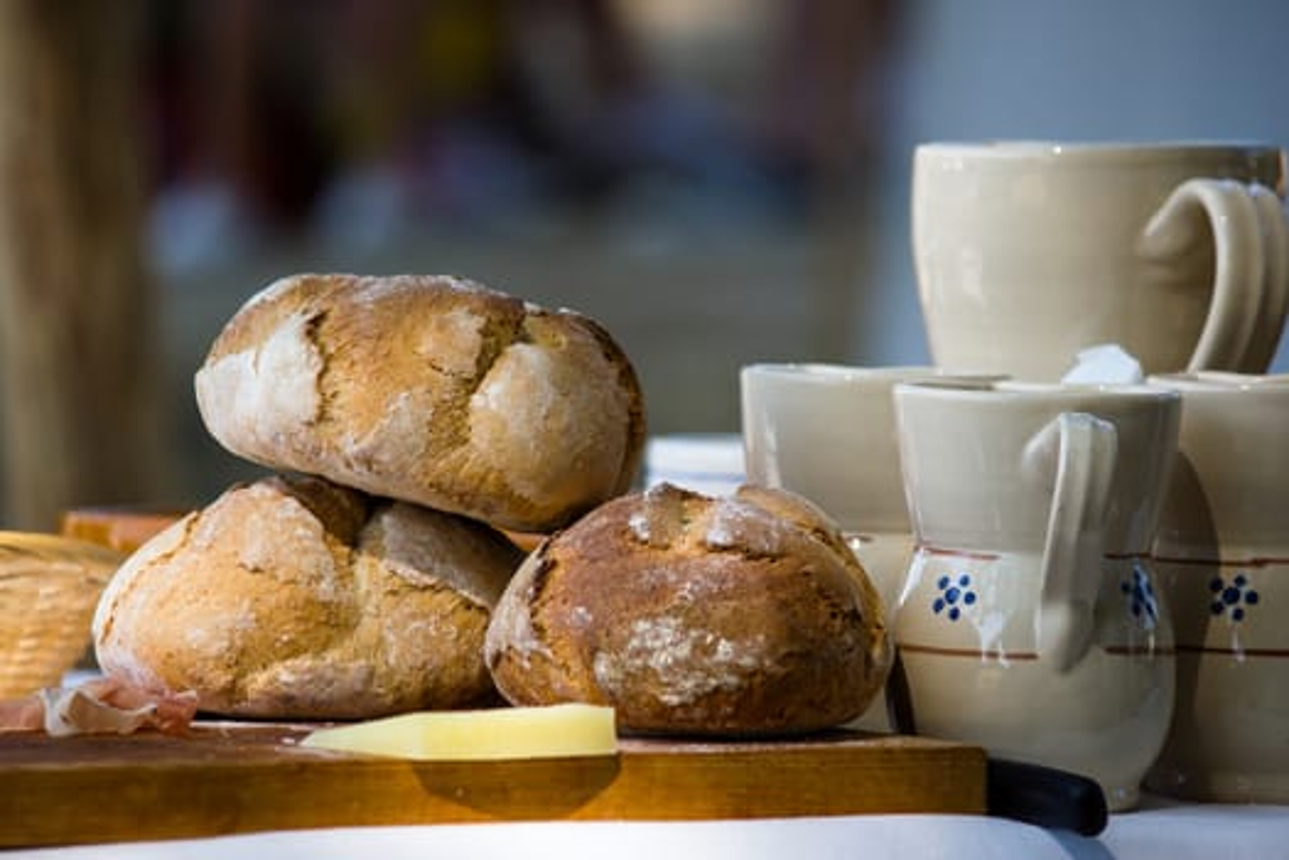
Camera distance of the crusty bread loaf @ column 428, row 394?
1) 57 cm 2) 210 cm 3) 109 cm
3
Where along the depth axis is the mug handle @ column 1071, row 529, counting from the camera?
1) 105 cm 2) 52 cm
1
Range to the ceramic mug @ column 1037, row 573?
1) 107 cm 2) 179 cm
1
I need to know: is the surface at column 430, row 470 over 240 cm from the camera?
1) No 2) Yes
1
